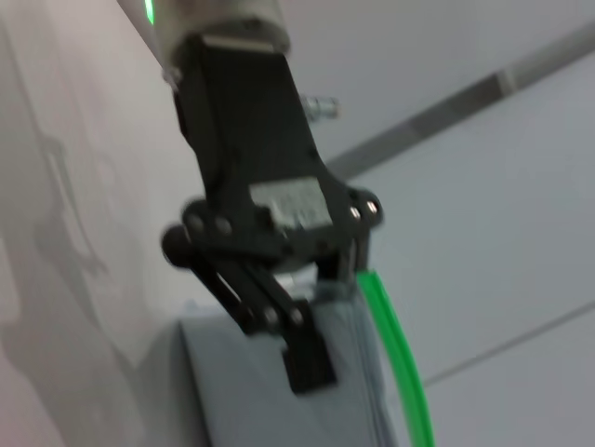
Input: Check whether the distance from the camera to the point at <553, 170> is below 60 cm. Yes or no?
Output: No.
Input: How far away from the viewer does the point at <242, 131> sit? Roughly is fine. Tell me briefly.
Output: Around 26 cm.
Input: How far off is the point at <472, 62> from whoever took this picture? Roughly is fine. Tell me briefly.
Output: Looks like 100 cm.
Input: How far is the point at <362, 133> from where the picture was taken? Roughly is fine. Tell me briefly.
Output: Estimated at 105 cm.
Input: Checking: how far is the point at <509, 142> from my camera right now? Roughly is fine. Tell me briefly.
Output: It's about 105 cm away.
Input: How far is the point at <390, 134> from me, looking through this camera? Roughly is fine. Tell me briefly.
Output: Approximately 107 cm.
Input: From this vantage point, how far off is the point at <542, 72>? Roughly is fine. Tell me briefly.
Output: The camera is 108 cm from the point at <542, 72>.
